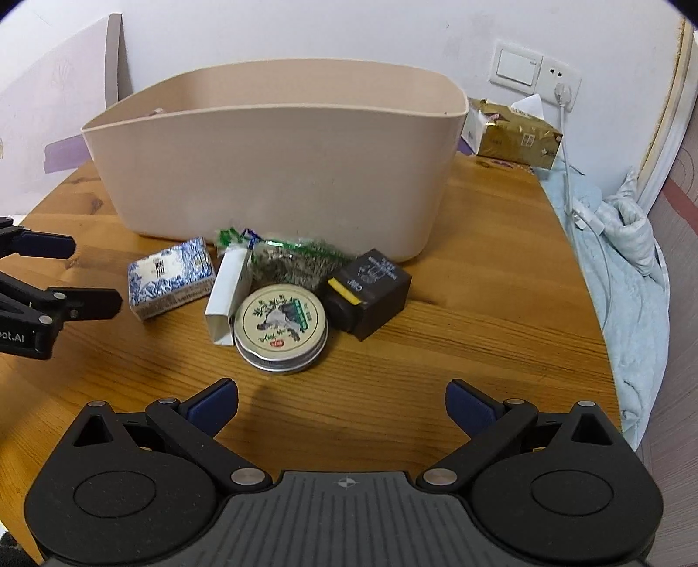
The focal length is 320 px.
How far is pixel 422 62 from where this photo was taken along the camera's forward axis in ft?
1.454

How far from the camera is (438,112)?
26.1 centimetres

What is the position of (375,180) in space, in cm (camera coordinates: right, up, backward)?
(1.6, 7.1, -17.1)

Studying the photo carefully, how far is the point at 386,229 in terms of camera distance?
7.91 inches

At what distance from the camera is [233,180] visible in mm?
183

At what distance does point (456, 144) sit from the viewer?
0.167 metres

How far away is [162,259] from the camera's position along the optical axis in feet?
0.677

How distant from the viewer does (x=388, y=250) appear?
0.218 meters

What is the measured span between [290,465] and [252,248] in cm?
12.0

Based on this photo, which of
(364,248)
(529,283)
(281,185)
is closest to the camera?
(281,185)

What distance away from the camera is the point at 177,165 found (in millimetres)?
177

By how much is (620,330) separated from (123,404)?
19.64 inches

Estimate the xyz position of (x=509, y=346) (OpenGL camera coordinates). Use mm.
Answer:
(109, -26, -199)

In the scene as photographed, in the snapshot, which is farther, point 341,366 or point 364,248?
point 364,248

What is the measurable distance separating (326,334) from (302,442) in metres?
0.061

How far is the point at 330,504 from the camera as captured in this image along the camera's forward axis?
0.163 ft

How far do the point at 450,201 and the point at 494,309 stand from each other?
0.454ft

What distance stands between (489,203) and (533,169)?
191 millimetres

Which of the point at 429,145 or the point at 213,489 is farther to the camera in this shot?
the point at 429,145

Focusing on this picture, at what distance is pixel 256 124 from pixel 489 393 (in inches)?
7.92

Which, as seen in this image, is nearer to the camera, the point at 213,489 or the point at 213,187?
the point at 213,489

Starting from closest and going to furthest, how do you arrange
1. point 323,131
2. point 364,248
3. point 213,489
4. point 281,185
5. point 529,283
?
point 213,489, point 323,131, point 281,185, point 364,248, point 529,283

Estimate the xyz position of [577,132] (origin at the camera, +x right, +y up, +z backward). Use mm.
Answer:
(449, 342, -448)
